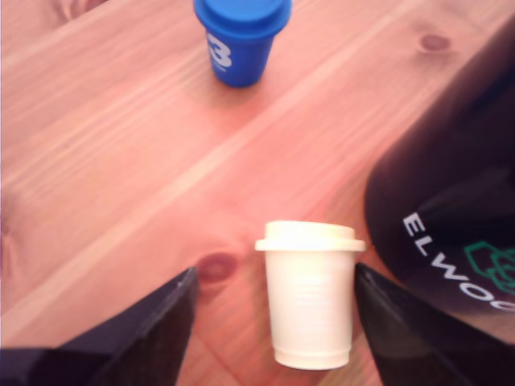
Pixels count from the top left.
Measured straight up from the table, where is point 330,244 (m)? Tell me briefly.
It's 0.036m up.
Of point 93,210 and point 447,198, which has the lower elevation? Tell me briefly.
Point 93,210 is lower.
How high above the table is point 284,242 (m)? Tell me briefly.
Its height is 0.032m.
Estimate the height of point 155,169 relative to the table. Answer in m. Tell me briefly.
It's 0.000m up.
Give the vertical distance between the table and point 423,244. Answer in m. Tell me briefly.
It's 0.033m up.
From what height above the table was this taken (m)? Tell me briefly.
The camera is at 0.141m.
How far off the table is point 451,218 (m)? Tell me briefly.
Its height is 0.051m.
